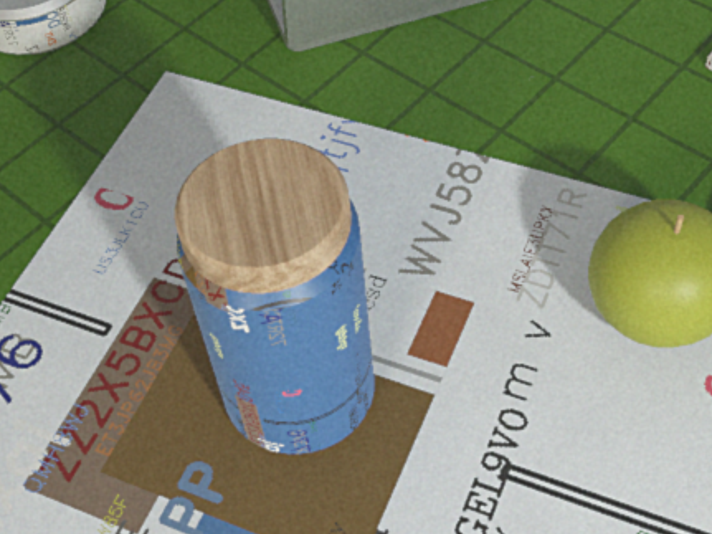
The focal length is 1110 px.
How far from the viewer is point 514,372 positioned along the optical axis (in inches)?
20.42

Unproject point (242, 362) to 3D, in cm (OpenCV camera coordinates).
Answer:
(-4.5, 3.8, 43.7)

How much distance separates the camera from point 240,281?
15.47 inches

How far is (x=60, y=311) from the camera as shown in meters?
0.555

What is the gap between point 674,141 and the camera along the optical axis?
23.45 inches

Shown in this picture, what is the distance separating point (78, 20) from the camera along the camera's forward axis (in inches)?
25.99

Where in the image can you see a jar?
[278, 291]

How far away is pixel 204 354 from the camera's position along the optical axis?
0.535m

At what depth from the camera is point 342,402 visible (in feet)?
1.553

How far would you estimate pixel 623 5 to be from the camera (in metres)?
0.659

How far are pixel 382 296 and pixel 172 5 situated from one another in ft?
0.841

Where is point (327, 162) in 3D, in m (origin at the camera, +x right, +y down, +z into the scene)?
(-0.011, -0.039, 0.414)
